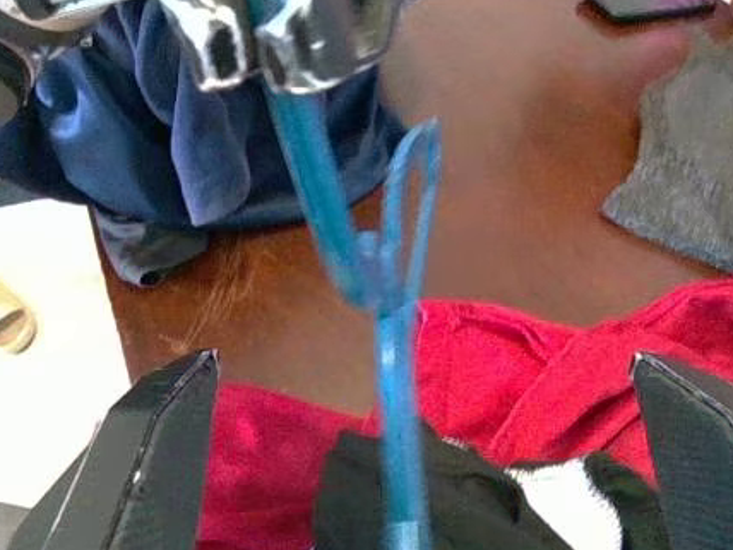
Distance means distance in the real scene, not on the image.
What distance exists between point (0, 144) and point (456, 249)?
27.1cm

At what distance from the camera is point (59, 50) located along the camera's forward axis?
264 mm

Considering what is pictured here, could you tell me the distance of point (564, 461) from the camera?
31.0 cm

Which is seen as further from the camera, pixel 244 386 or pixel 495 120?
pixel 495 120

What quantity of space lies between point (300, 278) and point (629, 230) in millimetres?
225

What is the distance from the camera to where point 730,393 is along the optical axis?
91 millimetres

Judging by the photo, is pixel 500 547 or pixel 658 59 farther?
pixel 658 59

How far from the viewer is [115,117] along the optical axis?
1.161 feet

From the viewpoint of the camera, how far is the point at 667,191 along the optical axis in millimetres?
496

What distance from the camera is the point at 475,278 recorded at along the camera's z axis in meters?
0.443

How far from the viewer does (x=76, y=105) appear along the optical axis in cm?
35.2

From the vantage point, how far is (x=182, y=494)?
0.282 feet

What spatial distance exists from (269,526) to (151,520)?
24.9 centimetres

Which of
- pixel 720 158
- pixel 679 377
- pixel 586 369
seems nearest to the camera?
pixel 679 377

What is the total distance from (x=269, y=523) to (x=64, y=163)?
0.712ft

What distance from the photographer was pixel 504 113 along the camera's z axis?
57.2 cm

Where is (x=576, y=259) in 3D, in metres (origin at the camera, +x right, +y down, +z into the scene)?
(0.138, -0.010, 0.458)

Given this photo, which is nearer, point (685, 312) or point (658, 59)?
point (685, 312)

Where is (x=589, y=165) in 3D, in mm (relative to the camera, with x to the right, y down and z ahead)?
(169, -83, 529)

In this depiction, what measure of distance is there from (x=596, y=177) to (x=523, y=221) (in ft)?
0.266

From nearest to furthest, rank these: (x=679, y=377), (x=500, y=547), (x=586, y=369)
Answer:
(x=679, y=377)
(x=500, y=547)
(x=586, y=369)

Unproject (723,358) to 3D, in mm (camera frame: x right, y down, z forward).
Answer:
(196, 46, 380)

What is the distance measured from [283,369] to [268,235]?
0.356 ft
